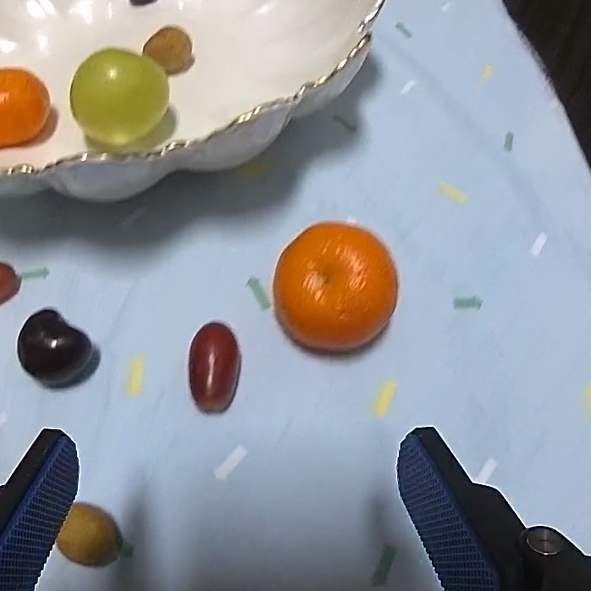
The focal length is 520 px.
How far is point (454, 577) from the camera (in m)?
0.080
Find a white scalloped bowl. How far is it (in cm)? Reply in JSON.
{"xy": [273, 0], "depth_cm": 30.2}
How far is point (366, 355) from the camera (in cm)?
20.3
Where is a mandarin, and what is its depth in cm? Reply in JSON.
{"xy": [335, 283], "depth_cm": 18.2}
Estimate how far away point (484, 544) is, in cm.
7.2
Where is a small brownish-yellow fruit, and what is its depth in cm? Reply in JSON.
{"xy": [91, 539], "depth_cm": 15.8}
